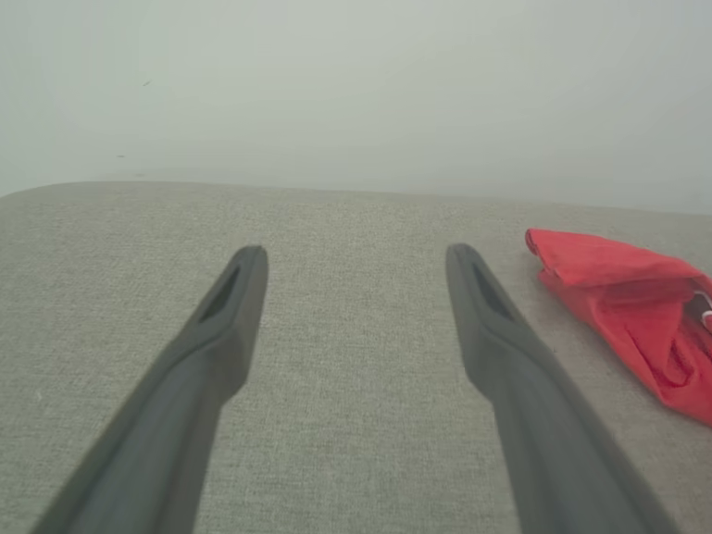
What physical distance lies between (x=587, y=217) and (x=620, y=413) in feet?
0.79

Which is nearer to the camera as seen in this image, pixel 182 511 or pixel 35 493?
pixel 182 511

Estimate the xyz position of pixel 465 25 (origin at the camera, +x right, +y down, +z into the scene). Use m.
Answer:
(0.132, -0.295, 0.523)

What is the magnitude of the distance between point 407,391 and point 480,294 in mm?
178

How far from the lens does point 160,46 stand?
560 millimetres

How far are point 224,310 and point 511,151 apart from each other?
0.61m

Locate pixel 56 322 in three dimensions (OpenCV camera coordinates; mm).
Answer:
(-189, 35, 291)

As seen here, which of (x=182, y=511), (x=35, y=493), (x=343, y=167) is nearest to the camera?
(x=182, y=511)

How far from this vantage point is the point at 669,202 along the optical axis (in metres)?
0.65

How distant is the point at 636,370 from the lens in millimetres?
252

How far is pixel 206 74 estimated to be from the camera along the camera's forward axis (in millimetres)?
578

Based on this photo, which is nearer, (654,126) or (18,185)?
(654,126)

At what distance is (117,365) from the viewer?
265 millimetres

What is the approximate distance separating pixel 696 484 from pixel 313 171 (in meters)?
0.55

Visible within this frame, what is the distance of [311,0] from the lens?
1.695ft

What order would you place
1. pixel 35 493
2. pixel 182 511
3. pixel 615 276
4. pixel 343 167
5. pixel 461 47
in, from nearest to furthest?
pixel 182 511 → pixel 35 493 → pixel 615 276 → pixel 461 47 → pixel 343 167

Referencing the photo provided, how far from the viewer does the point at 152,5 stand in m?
0.53

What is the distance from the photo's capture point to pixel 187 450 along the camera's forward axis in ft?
0.22

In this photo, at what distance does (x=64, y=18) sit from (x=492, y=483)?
26.83 inches

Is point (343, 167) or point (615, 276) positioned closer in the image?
point (615, 276)

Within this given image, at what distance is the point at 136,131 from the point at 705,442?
698mm

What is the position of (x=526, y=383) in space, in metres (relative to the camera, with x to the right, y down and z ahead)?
(0.026, 0.018, 0.070)

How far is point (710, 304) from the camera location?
10.03 inches
